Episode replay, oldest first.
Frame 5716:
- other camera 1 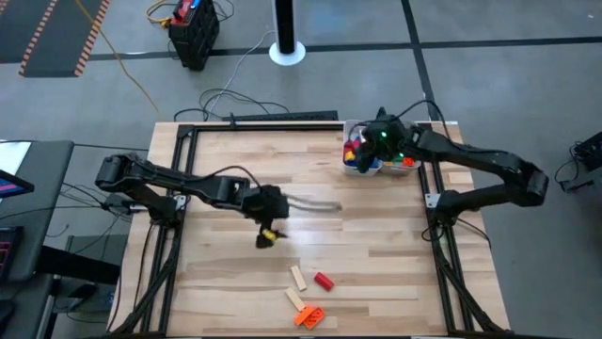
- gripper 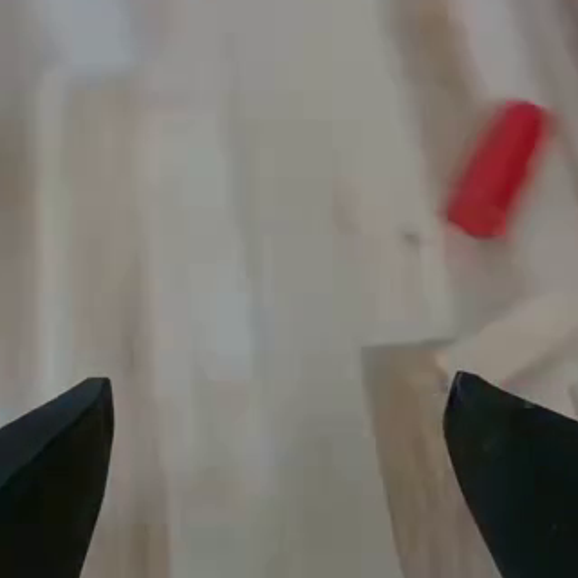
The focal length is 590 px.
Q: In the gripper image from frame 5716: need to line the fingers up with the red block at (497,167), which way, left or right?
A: Right.
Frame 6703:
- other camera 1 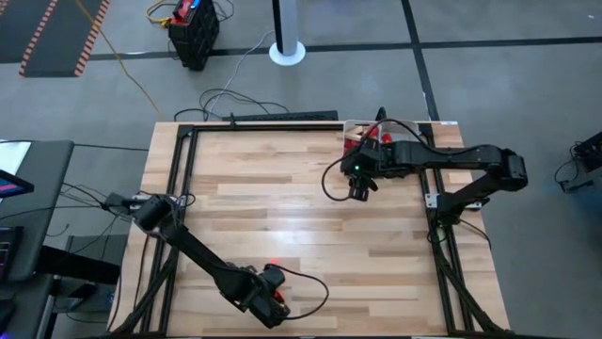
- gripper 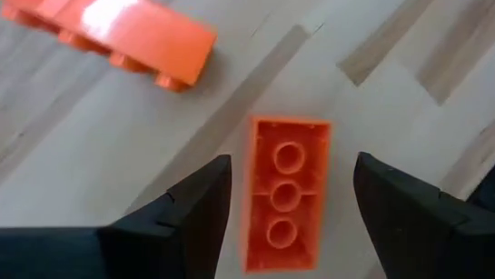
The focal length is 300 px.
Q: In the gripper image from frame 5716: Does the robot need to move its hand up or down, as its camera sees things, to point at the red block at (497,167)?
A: Up.
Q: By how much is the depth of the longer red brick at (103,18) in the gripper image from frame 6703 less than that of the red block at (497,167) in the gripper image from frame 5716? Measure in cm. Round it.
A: 16 centimeters.
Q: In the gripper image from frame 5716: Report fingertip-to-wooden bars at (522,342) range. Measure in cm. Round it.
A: Approximately 20 centimeters.
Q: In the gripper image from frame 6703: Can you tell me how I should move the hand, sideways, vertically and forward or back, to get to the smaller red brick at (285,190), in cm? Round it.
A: Left by 0 centimeters / down by 1 centimeter / forward by 0 centimeters.
